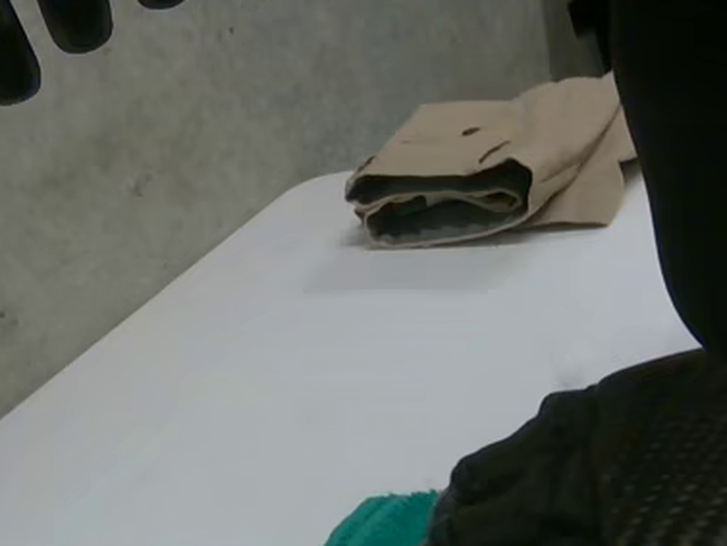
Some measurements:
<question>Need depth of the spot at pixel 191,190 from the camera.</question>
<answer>Roughly 34 in from the viewpoint.</answer>
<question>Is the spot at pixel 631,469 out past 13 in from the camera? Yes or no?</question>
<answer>No.</answer>
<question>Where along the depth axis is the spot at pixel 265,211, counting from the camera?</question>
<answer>About 36 in from the camera.</answer>
